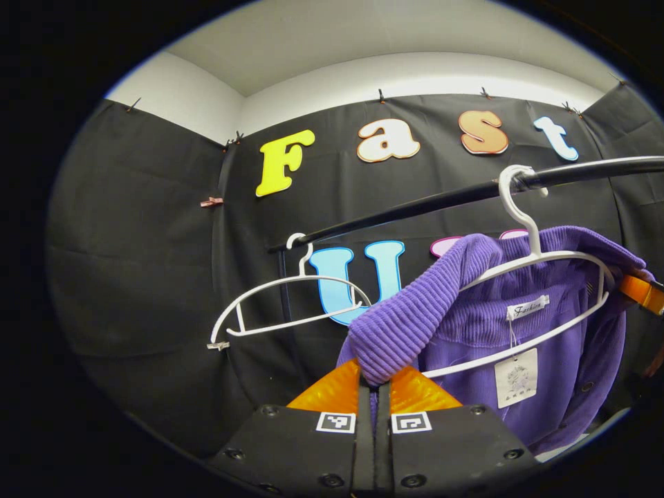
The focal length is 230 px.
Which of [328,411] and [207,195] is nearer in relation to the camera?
[328,411]

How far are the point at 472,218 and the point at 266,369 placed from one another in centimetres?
106.0

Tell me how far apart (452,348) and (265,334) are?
0.85 metres

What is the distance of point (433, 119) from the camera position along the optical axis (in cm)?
66.7

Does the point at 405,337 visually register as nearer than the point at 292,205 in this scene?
Yes

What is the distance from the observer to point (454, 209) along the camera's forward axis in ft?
1.97

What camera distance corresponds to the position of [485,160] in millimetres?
579

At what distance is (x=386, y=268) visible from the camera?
2.175 ft

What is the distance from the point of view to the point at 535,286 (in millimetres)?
127

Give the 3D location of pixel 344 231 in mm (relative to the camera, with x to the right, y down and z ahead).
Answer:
(17, -28, 307)

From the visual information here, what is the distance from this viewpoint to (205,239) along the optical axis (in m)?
0.90

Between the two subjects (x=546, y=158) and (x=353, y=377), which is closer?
(x=353, y=377)

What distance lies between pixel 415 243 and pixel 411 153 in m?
0.37

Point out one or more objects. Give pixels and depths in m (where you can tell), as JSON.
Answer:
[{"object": "purple ribbed garment", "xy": [554, 360]}, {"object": "empty white hanger", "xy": [284, 304]}, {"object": "paper tag", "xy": [516, 377]}, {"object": "black rail", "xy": [415, 204], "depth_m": 0.207}]

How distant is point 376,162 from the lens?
72.4 cm

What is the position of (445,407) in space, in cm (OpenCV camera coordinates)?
(4.7, 8.3, 6.6)

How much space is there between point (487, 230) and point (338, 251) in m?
0.49

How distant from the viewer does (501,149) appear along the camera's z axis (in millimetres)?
556
